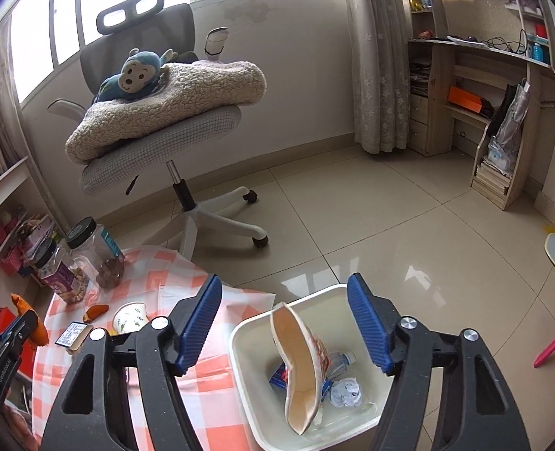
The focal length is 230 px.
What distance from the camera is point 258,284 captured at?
0.720 meters

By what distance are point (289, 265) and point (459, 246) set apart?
0.629 metres

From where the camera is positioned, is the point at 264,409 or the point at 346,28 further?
the point at 346,28

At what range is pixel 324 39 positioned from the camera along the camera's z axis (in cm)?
96.2

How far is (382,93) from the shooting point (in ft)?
3.131

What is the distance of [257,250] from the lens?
2.729 ft

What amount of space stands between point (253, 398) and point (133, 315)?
9.44 inches

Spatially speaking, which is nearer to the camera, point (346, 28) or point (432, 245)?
point (432, 245)

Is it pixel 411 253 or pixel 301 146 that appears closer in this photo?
pixel 411 253

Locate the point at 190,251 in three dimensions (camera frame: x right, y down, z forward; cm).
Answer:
(-30.9, 9.3, 77.4)

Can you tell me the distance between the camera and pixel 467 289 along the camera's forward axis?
51.1 centimetres

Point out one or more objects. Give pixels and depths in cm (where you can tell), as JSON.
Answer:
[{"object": "wooden desk shelf", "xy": [490, 125]}, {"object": "crumpled paper", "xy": [345, 391], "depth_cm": 34.7}, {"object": "white trash bin", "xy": [245, 354], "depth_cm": 33.1}, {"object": "red noodle bowl", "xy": [304, 365]}, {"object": "paper cup", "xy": [130, 316], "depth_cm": 31.6}]

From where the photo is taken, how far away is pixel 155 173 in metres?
1.181

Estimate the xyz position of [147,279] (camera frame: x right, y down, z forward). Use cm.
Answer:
(-28.6, 11.9, 44.1)

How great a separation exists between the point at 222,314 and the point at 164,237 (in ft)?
2.009

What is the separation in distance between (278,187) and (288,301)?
0.646 metres

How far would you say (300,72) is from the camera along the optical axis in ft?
3.491

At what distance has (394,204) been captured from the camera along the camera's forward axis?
0.879 meters
